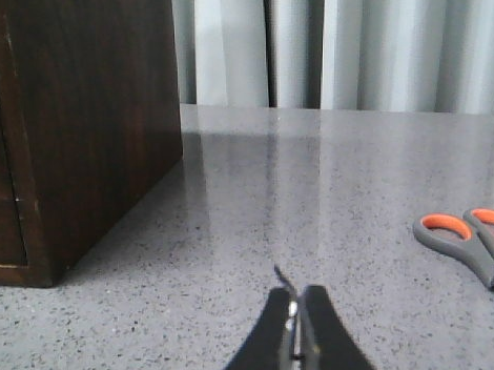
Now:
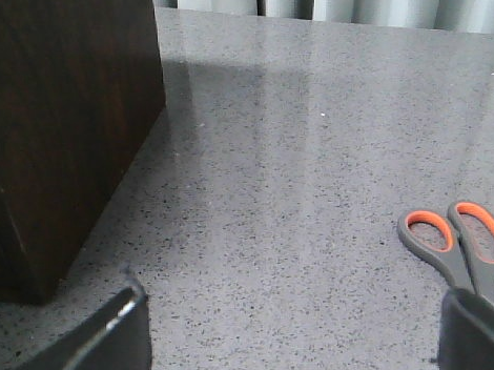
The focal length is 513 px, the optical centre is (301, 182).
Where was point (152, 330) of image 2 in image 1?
[160, 304]
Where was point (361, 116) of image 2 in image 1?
[370, 163]
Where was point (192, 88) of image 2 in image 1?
[208, 149]
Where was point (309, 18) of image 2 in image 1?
[317, 108]
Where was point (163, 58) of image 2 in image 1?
[182, 128]
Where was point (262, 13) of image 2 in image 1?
[274, 107]
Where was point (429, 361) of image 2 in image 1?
[458, 326]
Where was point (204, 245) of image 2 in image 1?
[216, 245]
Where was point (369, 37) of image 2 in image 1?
[373, 117]
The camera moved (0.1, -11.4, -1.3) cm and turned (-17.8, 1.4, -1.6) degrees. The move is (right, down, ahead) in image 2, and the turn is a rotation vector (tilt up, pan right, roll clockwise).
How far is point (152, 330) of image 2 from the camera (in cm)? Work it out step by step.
Match in image 1: (160, 304)
Lens distortion: small
Without the rotation = (160, 304) rotated by (17.8, -1.4, 1.6) degrees = (149, 139)
Disparity in y = 139 − 330 = -191 px
Pixels from centre = 139 − 182 = -43 px
Depth = (focal length × move down − pixels from centre × move ahead) / disparity = (513 × (-11.4) − (-43) × (-1.3)) / (-191) = (-5848.2 − 55.9) / (-191) = -5904.1 / (-191) = 30.9 cm
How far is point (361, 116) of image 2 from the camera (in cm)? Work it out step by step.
Match in image 1: (370, 163)
Lens distortion: small
Without the rotation = (370, 163) rotated by (17.8, -1.4, 1.6) degrees = (364, -2)
Disparity in y = -2 − 116 = -118 px
Pixels from centre = -2 − 182 = -184 px
Depth = (focal length × move down − pixels from centre × move ahead) / disparity = (513 × (-11.4) − (-184) × (-1.3)) / (-118) = (-5848.2 − 239.2) / (-118) = -6087.4 / (-118) = 51.6 cm
